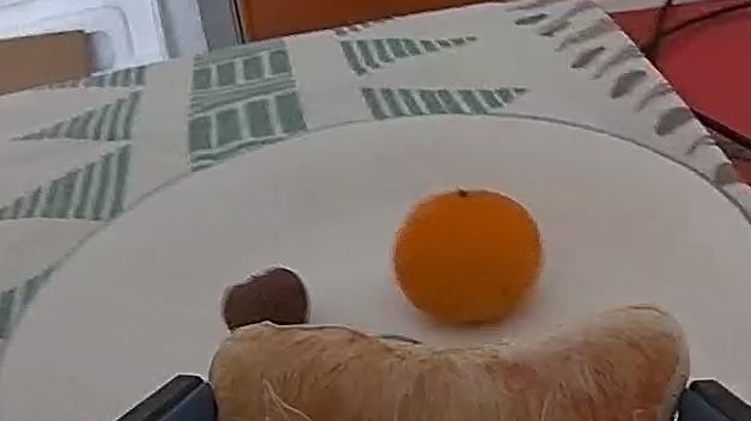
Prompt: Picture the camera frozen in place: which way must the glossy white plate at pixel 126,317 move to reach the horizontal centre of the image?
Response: right

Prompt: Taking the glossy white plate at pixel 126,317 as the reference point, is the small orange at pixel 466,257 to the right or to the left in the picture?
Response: right

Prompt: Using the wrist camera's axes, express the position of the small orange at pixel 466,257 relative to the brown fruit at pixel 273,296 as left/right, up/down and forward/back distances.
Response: right 5.6cm, then up 1.2cm, then back 0.5cm

